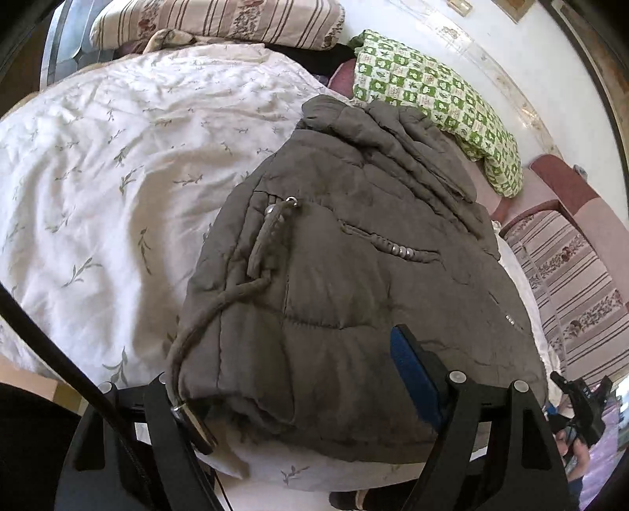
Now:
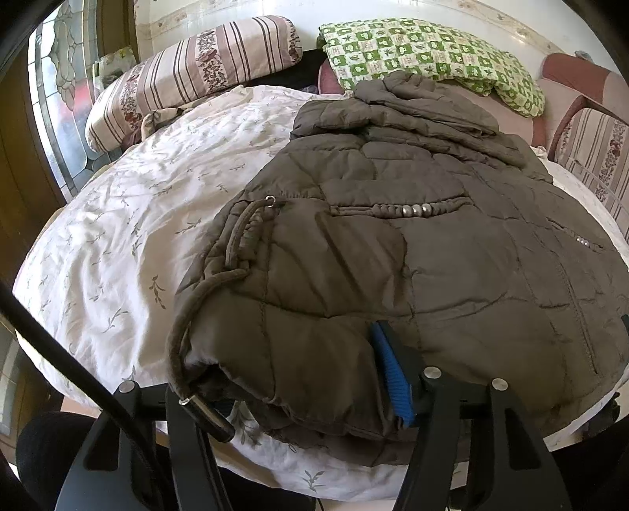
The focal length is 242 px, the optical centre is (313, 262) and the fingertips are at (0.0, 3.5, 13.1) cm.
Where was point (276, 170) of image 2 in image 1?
[296, 164]
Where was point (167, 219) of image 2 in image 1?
[168, 161]
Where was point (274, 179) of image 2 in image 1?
[293, 174]
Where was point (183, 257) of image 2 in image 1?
[180, 216]
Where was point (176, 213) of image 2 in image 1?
[179, 158]
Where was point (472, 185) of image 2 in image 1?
[442, 243]
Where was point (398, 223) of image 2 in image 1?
[386, 257]
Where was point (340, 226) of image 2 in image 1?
[345, 244]
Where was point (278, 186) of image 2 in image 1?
[296, 184]
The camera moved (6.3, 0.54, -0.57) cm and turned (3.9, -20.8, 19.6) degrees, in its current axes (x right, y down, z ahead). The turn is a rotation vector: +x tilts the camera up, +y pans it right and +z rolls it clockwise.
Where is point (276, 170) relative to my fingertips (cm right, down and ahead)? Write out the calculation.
In image 1: (296, 164)
Lens distortion: small
Corrected for the turn = (296, 164) rotated by (-3.9, 20.8, -19.6) degrees = (354, 177)
Shift in x = 354 - 276 = 78 px
Pixels from centre = 354 - 313 = 41 px
Depth = (focal length * move right - pixels from centre * move ahead) / shift = (242 * 6.3 - 41 * (-0.57)) / 78 = (1524.6 - (-23.37)) / 78 = 1547.97 / 78 = 19.8 cm
Right of the camera ~ -3.2 cm
Down from the camera ~ -8.0 cm
From the fingertips = (right, down, depth) - fingertips = (-3.2, -8.0, 19.8) - (0.0, 3.5, 13.1) = (-3.2, -11.5, 6.7) cm
Is that point where the fingertips would close? no
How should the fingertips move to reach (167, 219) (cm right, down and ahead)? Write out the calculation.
In image 1: (168, 161)
Lens distortion: noticeable, but triangulation still works here
Corrected for the turn = (168, 161) rotated by (-3.9, 20.8, -19.6) degrees = (252, 224)
Shift in x = 252 - 167 = 85 px
Pixels from centre = 252 - 313 = -61 px
Depth = (focal length * move right - pixels from centre * move ahead) / shift = (242 * 6.3 - (-61) * (-0.57)) / 85 = (1524.6 - 34.77) / 85 = 1489.83 / 85 = 17.5 cm
Right of the camera ~ -12.3 cm
Down from the camera ~ -3.6 cm
From the fingertips = (right, down, depth) - fingertips = (-12.3, -3.6, 17.5) - (0.0, 3.5, 13.1) = (-12.3, -7.1, 4.4) cm
Is that point where the fingertips would close? no
